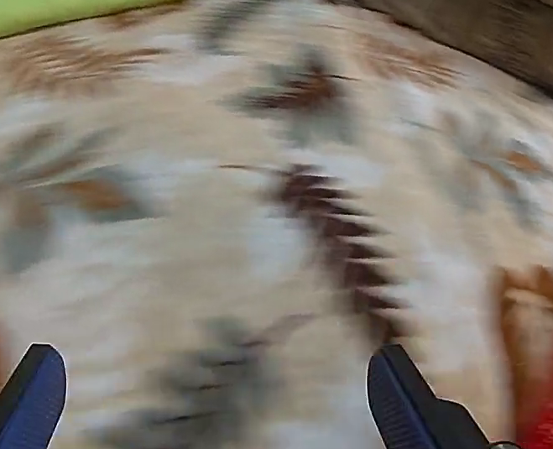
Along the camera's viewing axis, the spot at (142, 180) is 33.5 centimetres out.
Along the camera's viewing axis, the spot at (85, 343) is 23.3 centimetres out.
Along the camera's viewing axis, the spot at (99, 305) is 25.3 centimetres out.
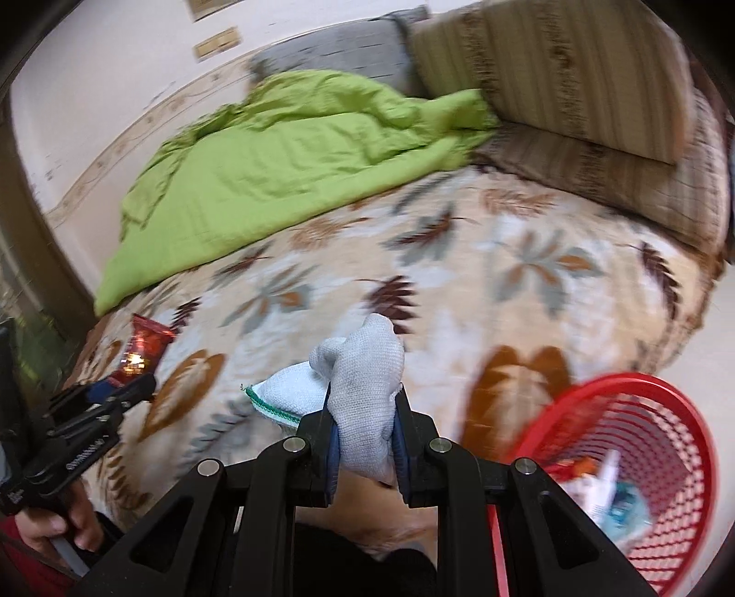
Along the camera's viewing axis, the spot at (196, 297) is 48.4 centimetres out.
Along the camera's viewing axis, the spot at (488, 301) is 25.8 centimetres out.
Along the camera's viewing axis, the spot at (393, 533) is 15.9 centimetres out.
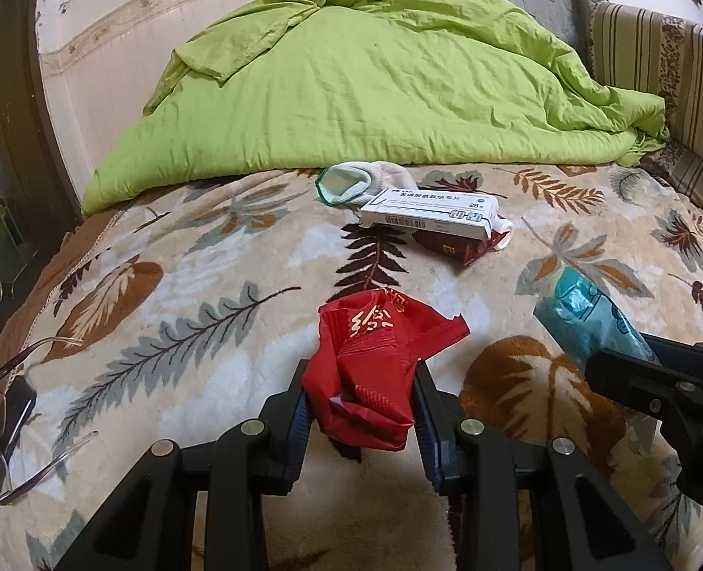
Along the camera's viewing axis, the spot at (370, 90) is 42.3 centimetres out.
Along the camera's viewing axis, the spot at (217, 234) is 32.1 centimetres out.
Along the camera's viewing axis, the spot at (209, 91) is 40.2 centimetres out.
